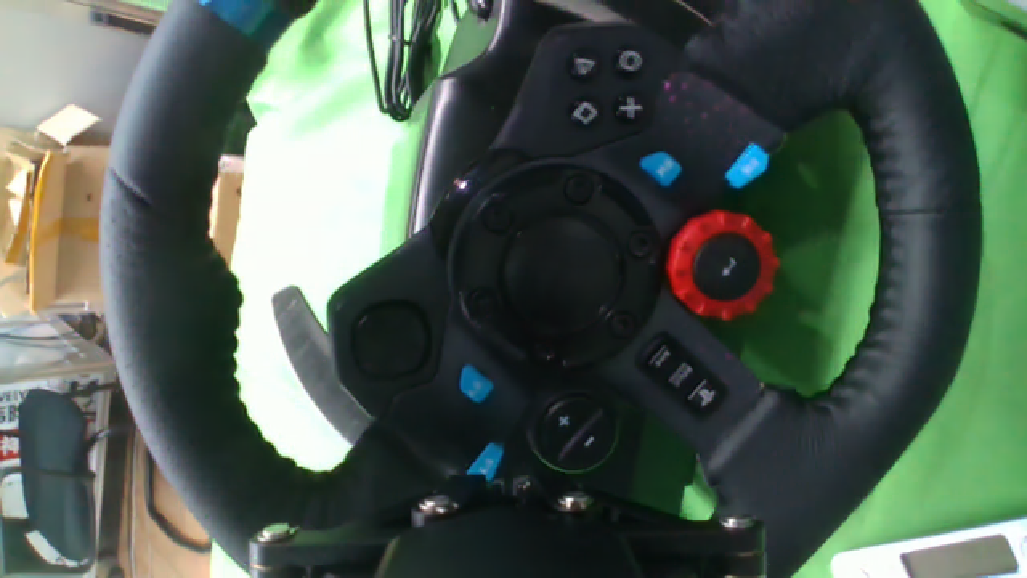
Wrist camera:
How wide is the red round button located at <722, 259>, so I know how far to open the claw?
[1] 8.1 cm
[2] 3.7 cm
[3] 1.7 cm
2
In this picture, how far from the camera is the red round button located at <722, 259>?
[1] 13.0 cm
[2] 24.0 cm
2
